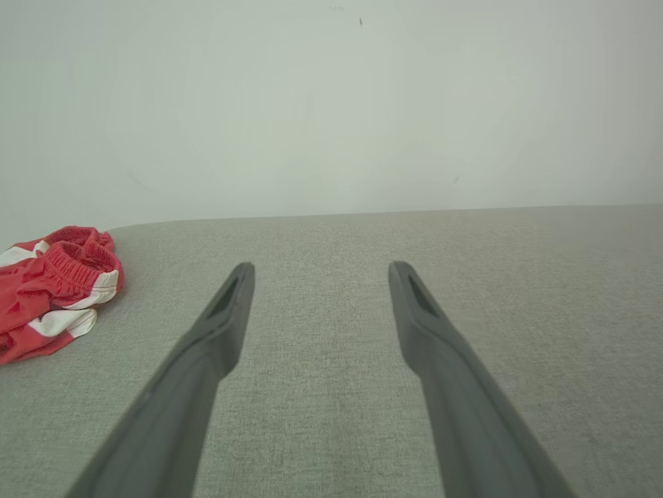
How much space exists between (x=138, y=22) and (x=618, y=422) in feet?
2.295

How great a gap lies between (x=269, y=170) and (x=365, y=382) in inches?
17.93

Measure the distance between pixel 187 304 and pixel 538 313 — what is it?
0.959 feet

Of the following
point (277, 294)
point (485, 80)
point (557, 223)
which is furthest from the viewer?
point (485, 80)

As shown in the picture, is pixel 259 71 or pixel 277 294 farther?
pixel 259 71

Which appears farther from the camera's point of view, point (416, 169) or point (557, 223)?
point (416, 169)

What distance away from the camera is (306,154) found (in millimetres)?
585

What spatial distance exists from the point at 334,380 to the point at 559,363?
156mm

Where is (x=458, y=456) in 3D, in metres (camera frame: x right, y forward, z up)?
(0.025, 0.065, -0.041)

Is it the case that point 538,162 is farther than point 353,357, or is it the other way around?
point 538,162

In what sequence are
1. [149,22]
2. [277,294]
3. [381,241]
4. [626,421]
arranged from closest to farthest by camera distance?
[626,421], [277,294], [381,241], [149,22]

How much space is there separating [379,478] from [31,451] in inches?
8.19

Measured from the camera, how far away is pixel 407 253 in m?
0.351

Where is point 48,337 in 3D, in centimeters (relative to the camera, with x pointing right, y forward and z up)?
(-21.8, 23.8, -6.7)

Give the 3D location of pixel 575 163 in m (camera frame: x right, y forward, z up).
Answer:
(0.447, 0.629, 0.157)

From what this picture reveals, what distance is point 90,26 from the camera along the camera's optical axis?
18.87 inches

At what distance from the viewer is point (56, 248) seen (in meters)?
0.266

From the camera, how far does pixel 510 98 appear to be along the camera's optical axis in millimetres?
572

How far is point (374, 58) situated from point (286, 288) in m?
0.417

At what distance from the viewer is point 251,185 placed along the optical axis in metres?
0.600

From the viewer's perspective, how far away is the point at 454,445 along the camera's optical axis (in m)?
0.067

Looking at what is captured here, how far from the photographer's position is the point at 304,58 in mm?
523

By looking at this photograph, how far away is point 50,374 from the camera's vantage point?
22.6 centimetres
